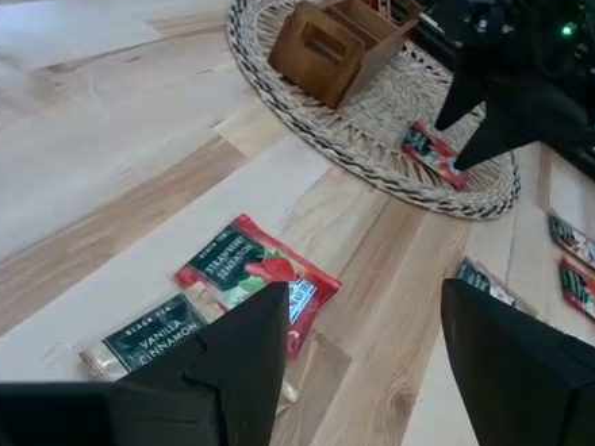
> Relative to the camera, is pixel (x=76, y=110) nearer than the wooden tray at (x=333, y=39)?
Yes.
> So how far away from us is pixel (x=14, y=111) in this picture? No need to be exact.
10 inches.
> what's the real distance pixel (x=341, y=410) to the wooden tray at (x=333, y=39)
No need to be exact.
12 inches.
